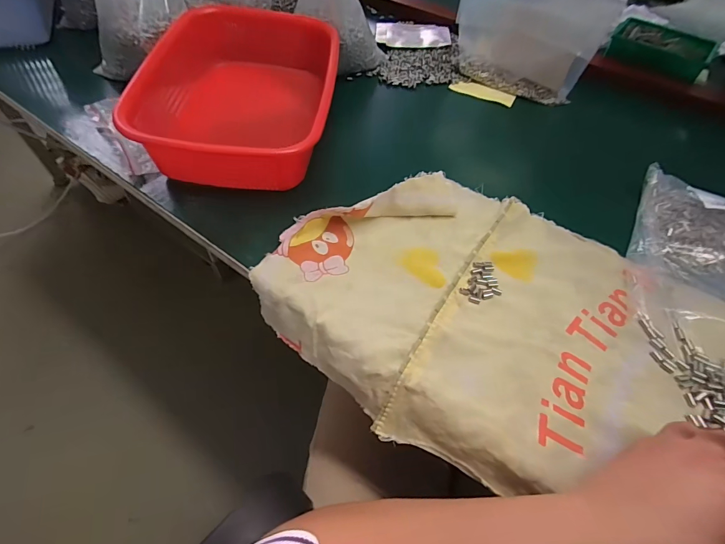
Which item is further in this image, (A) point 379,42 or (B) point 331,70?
(A) point 379,42

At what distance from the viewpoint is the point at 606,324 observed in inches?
13.82

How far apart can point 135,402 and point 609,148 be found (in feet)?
4.200

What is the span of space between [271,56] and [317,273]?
0.359 meters

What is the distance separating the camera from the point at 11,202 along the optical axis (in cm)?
169.4

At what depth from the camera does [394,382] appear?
0.315 m

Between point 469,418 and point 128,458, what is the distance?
1024 mm

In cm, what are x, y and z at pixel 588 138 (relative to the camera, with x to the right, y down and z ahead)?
(48.0, -28.2, 80.5)

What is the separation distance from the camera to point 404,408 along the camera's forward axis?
1.048ft

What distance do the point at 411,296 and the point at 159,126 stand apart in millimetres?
378

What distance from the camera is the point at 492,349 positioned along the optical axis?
326mm

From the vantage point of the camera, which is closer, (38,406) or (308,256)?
(308,256)

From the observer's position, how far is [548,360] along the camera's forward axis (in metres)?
0.328

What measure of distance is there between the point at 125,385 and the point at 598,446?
1100mm

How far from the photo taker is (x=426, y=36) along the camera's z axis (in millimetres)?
681

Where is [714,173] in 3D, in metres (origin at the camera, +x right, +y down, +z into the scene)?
(0.787, -0.219, 0.848)

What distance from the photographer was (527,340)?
1.104 ft

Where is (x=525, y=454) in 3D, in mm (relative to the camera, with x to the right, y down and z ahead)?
(119, 134, 280)

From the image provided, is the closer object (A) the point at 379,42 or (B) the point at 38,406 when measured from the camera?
(A) the point at 379,42

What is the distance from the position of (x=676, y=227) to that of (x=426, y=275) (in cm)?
29.1

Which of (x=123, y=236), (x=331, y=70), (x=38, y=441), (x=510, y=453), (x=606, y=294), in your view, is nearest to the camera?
(x=510, y=453)

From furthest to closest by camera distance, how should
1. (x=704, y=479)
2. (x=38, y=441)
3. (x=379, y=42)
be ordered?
(x=38, y=441) > (x=379, y=42) > (x=704, y=479)

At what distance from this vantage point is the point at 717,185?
0.849 metres
